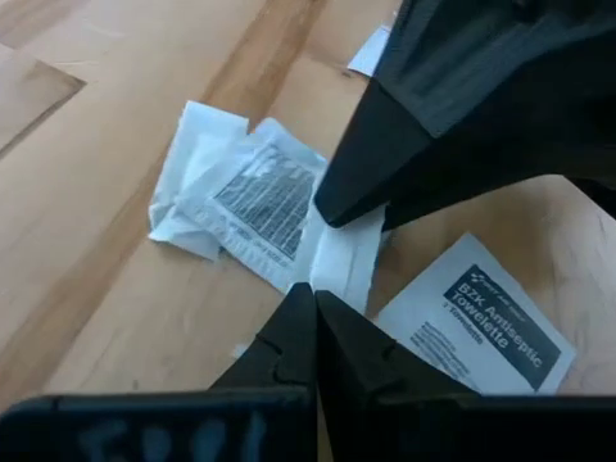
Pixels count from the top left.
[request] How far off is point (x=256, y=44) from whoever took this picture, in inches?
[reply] 6.7
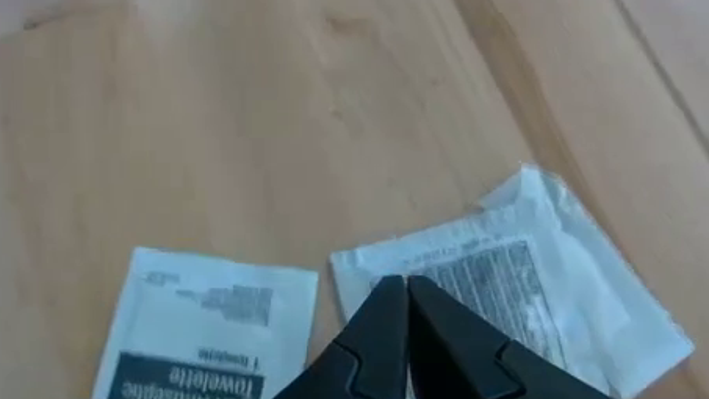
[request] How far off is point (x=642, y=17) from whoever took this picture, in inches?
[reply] 5.7
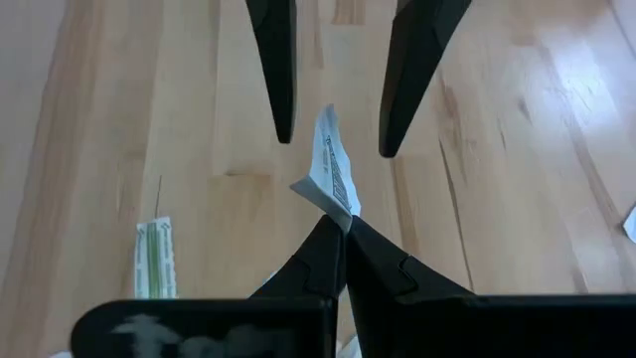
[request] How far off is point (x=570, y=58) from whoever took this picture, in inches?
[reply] 11.9
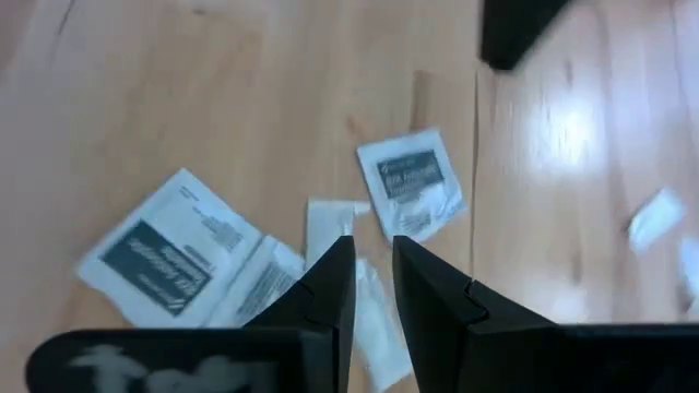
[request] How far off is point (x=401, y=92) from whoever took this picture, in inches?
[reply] 7.9
